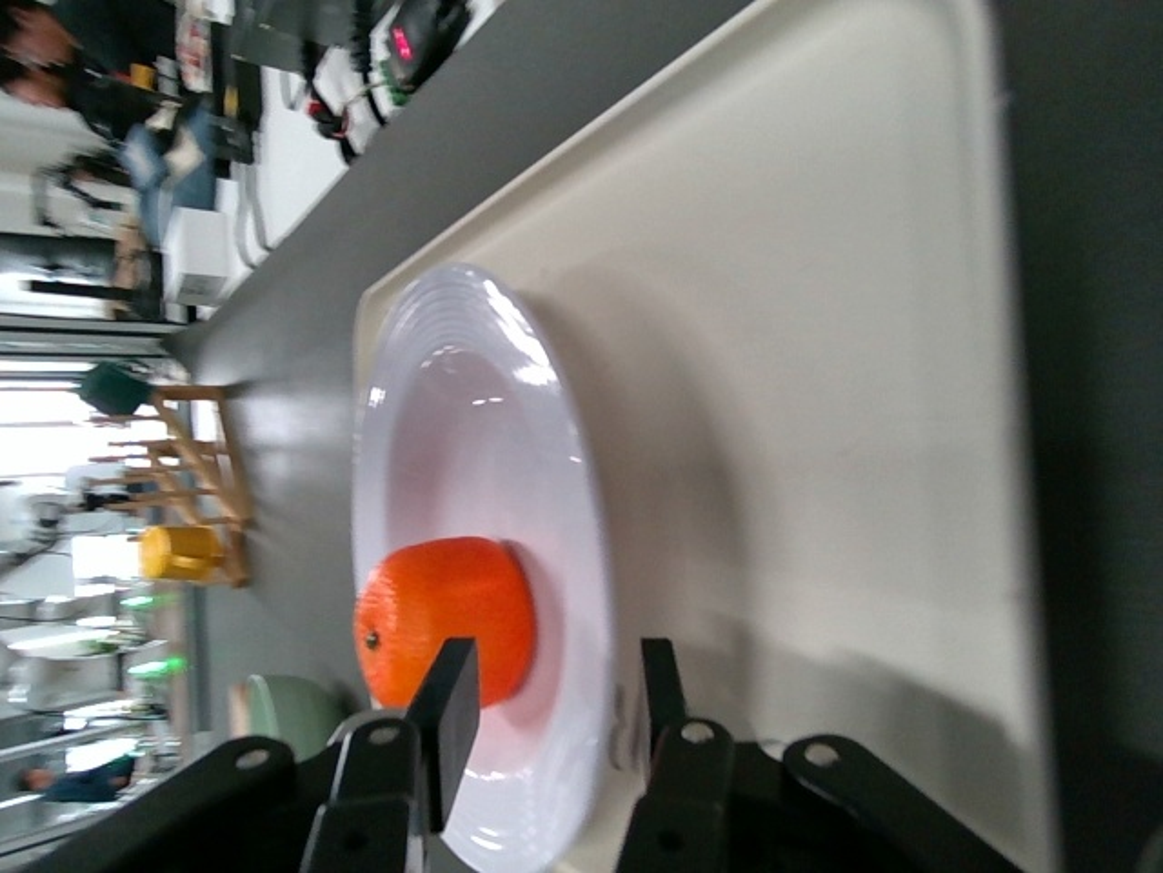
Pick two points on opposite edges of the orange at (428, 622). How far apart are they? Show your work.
Actual span: about 6.8 cm
Endpoints: (355, 622), (536, 622)
Apparent span = 536 - 355 = 181 px
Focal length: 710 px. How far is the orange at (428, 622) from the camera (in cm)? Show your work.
Depth = focal length * actual span / apparent span = 710 * 6.8 / 181 = 26.7 cm
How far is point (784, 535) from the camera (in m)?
0.174
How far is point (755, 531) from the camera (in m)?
0.182
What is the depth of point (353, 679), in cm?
49.8
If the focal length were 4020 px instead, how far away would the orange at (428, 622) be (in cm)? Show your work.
Depth = focal length * actual span / apparent span = 4020 * 6.8 / 181 = 151.0 cm
